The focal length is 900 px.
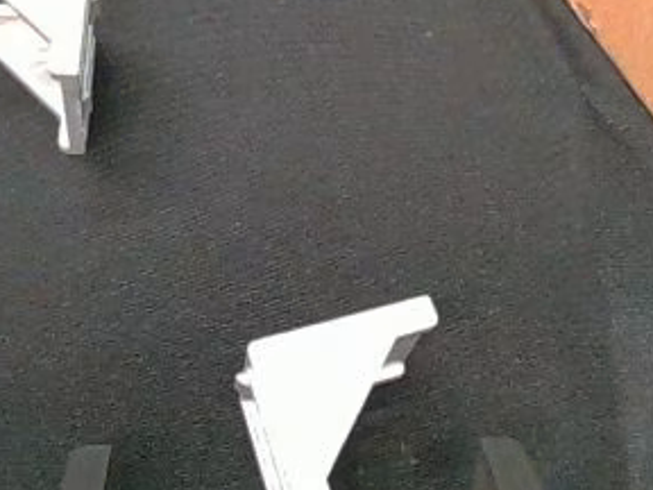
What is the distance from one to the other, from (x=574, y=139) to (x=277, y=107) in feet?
0.274

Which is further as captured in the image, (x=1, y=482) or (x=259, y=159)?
(x=259, y=159)

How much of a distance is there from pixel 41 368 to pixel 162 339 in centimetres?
2.9

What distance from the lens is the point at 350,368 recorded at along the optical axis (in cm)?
18.2

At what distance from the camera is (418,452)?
0.693 ft

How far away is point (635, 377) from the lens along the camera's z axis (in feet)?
0.752

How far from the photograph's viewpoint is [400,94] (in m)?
0.253

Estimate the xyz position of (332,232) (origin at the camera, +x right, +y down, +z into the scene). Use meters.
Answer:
(0.001, -0.003, 0.231)

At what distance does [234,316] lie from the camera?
0.217m

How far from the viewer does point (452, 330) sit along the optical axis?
0.225 meters

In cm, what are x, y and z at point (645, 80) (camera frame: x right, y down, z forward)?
(9.0, -4.7, 26.1)

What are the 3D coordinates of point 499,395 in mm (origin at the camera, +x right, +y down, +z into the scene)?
(40, 35, 221)

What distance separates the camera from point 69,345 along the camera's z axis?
0.676 feet

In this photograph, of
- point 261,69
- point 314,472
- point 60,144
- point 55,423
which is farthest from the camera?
point 261,69

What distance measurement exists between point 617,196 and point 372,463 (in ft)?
0.334

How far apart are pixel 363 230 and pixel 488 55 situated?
2.81 inches

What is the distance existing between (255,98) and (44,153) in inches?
2.32

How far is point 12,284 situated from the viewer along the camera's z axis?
0.688 feet

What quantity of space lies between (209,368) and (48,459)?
0.135 feet

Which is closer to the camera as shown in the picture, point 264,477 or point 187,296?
point 264,477

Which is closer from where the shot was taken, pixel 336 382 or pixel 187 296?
pixel 336 382

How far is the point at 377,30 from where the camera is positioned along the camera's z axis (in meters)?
0.261

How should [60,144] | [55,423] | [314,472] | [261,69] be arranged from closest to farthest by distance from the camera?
[314,472]
[55,423]
[60,144]
[261,69]
